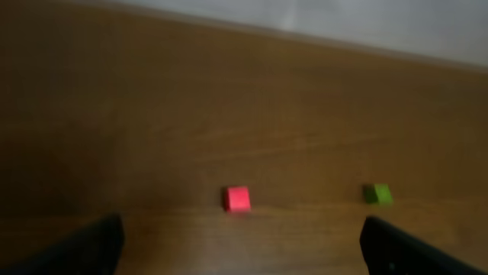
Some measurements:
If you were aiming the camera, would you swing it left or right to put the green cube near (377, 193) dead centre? Right
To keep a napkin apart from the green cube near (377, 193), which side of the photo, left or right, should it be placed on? Left
